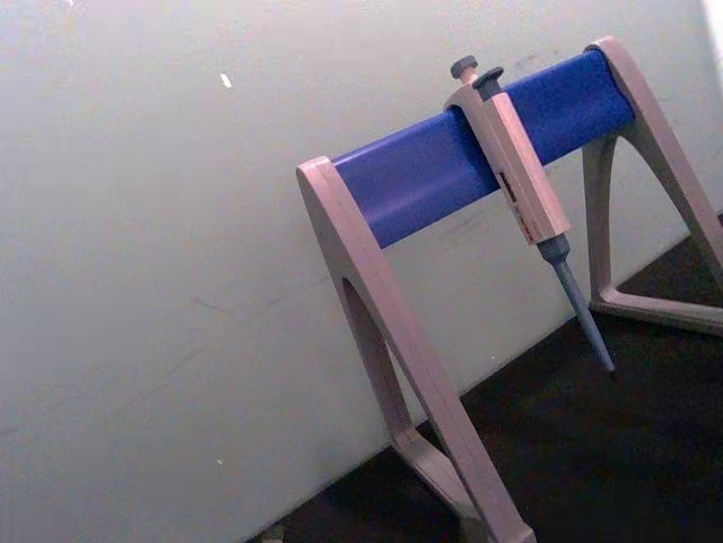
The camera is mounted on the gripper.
Q: Is the spot at [479, 151] more than 10 centimeters from where the picture was taken? (Y/N)
A: Y
Q: Between the spot at [20, 171] and the spot at [259, 509], which is further from where the shot was taken?
A: the spot at [259, 509]
Q: From the camera's viewpoint, is the spot at [154, 430] closer in than the spot at [616, 130]? (Y/N)
A: N
Q: I'm trying to figure out if the spot at [338, 62] or the spot at [40, 183] is closer to the camera. Which?
A: the spot at [40, 183]
